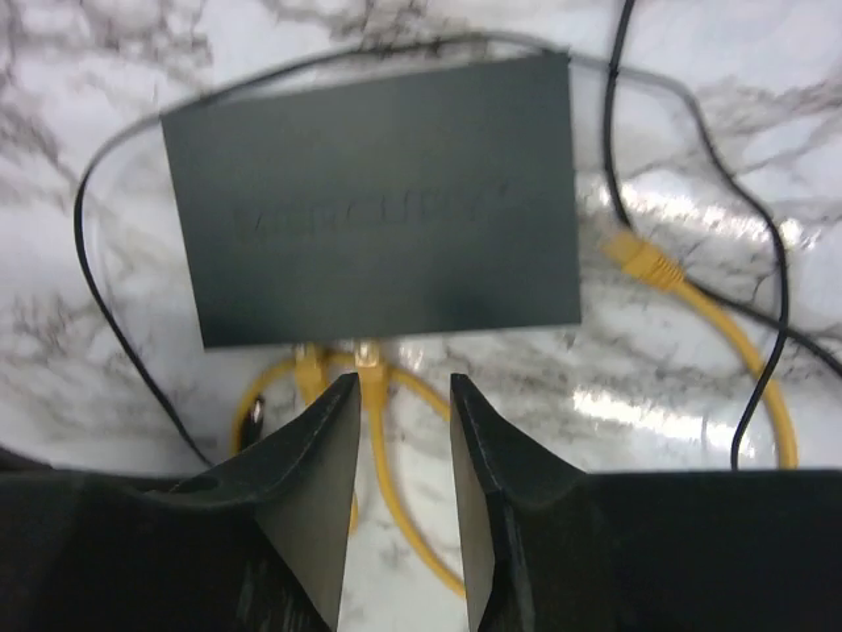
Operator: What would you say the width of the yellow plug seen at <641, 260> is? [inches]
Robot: Maybe 0.5 inches.
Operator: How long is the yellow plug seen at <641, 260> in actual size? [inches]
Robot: I make the yellow plug seen at <641, 260> about 1.3 inches.
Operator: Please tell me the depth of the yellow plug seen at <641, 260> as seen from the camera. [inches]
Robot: 8.2 inches from the camera.
